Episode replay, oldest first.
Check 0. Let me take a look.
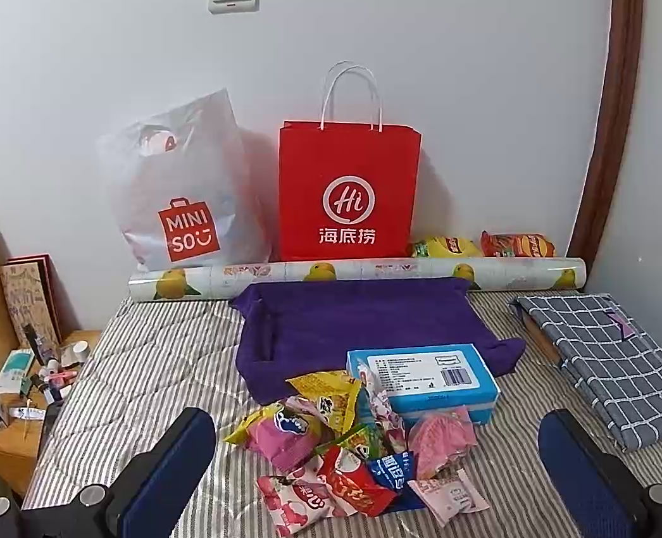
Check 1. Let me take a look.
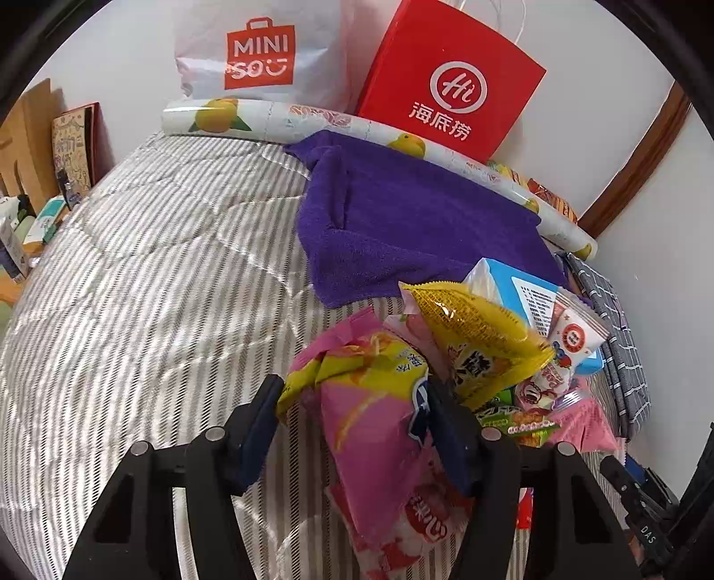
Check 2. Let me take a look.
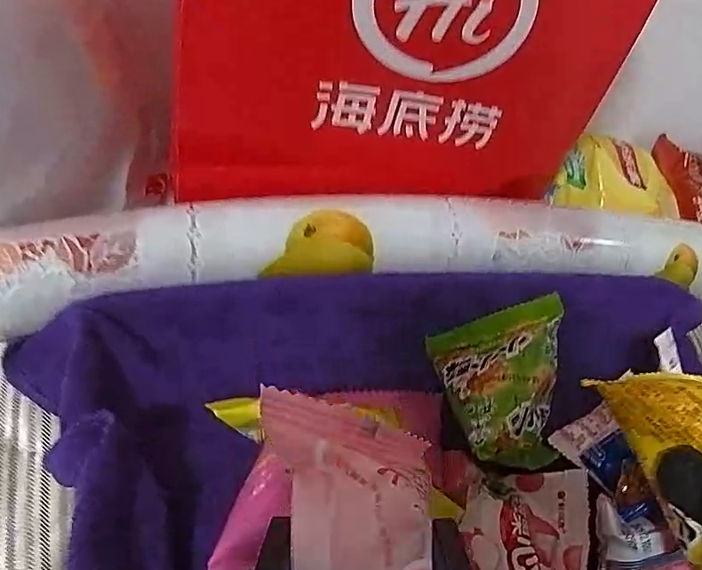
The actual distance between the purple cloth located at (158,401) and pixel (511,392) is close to 15 cm.
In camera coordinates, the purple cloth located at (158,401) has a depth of 22 cm.
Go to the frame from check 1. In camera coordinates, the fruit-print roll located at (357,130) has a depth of 28 cm.
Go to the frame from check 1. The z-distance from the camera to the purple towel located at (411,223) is 27 cm.
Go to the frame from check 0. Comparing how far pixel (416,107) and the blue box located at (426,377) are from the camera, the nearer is the blue box located at (426,377).
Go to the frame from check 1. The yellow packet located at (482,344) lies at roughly 13 cm from the camera.
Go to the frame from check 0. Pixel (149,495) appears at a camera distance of 7 cm.
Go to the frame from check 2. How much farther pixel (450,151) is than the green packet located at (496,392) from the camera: 7 cm.
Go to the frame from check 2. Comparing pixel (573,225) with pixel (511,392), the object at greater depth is pixel (573,225).
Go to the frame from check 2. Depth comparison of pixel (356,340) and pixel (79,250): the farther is pixel (356,340).
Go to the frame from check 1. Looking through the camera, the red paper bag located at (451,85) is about 26 cm away.
